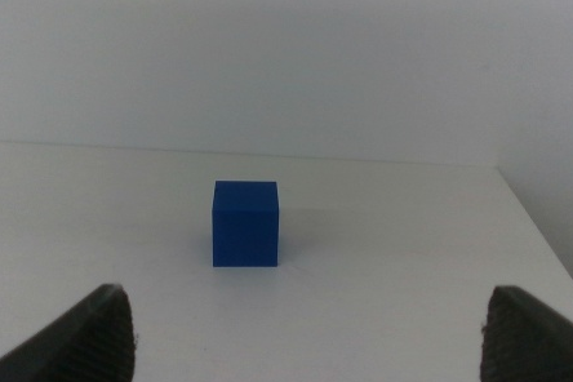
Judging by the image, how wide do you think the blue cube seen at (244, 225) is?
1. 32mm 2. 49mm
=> 2
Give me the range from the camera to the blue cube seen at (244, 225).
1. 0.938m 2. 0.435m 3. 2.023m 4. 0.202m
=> 2
